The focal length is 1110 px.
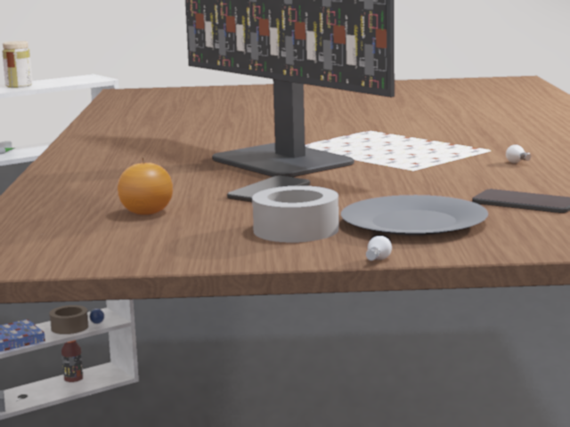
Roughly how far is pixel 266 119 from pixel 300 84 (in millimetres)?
463

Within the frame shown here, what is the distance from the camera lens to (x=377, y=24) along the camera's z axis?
1.678 m

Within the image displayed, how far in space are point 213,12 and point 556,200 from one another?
2.478 ft

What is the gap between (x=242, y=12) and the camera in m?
1.948

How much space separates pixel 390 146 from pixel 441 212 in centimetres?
49.5

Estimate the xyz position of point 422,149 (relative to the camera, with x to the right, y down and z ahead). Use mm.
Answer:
(248, -115, 2005)

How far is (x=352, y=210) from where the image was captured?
155.5 centimetres

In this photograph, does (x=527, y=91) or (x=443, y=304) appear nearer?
(x=527, y=91)

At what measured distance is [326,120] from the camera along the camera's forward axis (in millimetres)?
2326

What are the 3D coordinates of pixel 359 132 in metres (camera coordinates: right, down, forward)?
(0.146, -0.160, 2.190)

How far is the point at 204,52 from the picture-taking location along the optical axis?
2.067m

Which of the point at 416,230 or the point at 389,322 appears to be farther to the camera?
the point at 389,322

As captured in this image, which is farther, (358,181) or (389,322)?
(389,322)

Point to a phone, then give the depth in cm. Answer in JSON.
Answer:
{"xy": [523, 200], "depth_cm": 160.0}

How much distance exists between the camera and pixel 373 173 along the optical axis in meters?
1.831

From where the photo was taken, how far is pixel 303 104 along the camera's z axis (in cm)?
191.1

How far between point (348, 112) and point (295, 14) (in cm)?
60.4

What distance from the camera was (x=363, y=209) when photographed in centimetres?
156.6
